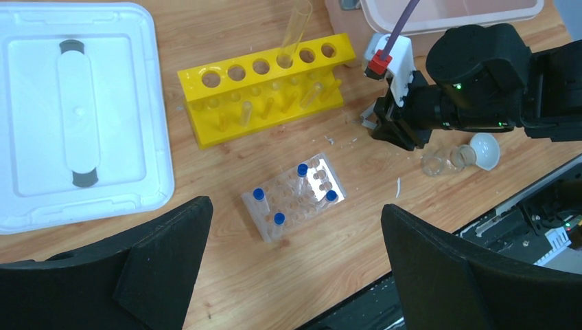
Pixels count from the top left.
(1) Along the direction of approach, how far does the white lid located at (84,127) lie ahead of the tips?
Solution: 20.5 centimeters.
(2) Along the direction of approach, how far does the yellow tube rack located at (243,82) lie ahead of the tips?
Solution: 22.7 centimeters.
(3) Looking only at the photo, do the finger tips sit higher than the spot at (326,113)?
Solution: No.
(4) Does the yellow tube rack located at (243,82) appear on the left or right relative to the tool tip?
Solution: Easy: left.
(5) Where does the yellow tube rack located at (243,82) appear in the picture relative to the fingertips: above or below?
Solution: The yellow tube rack located at (243,82) appears above the fingertips in the picture.
